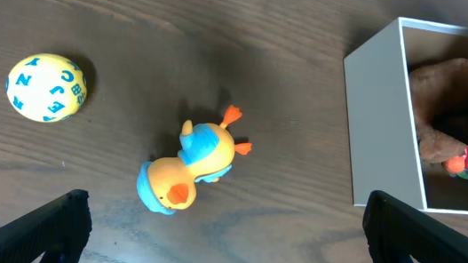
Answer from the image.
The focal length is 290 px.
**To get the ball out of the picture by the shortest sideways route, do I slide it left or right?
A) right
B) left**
B

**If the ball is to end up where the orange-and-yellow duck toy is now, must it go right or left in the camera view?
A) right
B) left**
A

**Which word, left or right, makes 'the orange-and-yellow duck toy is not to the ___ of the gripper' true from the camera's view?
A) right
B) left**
A

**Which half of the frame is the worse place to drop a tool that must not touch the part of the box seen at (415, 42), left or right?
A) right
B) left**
A

